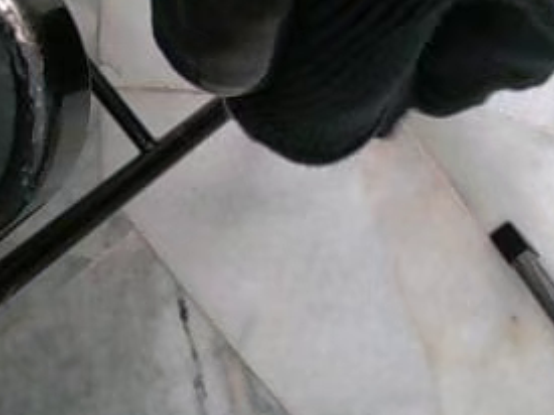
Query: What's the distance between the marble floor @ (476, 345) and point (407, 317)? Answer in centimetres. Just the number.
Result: 6.2
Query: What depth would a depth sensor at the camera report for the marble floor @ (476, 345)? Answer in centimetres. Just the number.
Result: 68.8
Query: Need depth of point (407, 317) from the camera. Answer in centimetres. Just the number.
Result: 69.2
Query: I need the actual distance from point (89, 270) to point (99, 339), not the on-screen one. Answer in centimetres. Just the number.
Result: 6.5
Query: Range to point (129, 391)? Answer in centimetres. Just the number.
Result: 75.0
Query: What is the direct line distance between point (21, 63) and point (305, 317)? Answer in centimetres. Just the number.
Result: 45.8
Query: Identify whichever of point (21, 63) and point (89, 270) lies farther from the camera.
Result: point (89, 270)
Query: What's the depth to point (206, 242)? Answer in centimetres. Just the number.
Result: 70.5
